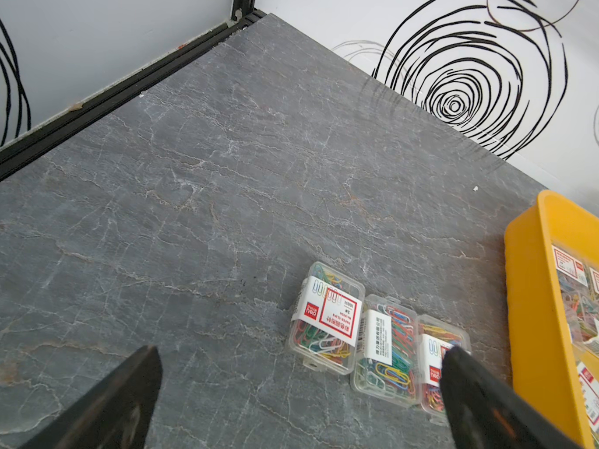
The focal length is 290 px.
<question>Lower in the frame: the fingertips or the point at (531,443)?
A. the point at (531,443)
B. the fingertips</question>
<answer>A.</answer>
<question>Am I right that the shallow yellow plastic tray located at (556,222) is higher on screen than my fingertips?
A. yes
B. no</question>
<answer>A.</answer>
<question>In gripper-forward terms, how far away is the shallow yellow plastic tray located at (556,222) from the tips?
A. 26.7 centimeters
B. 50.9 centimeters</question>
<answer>A.</answer>
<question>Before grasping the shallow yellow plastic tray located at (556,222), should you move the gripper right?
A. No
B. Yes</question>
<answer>B.</answer>
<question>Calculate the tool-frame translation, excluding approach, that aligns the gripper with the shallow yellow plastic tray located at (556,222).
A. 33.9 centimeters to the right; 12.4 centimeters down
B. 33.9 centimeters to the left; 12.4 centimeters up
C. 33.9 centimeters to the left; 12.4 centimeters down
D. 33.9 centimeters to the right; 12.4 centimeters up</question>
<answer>A.</answer>
